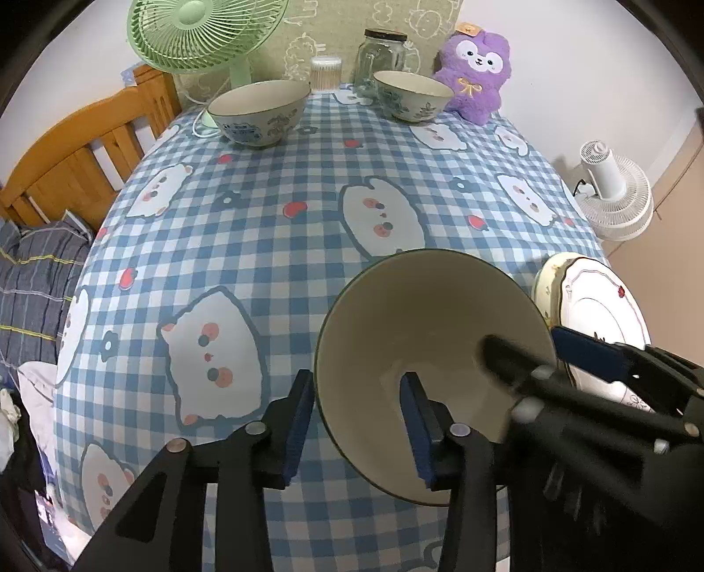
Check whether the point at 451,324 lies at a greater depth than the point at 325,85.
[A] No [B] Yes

A

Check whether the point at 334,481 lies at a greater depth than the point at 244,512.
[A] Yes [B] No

A

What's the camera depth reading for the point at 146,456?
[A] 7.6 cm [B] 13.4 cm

B

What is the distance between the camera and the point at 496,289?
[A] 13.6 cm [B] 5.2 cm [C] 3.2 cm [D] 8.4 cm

A

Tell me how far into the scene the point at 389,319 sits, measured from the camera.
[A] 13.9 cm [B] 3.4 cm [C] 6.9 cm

A

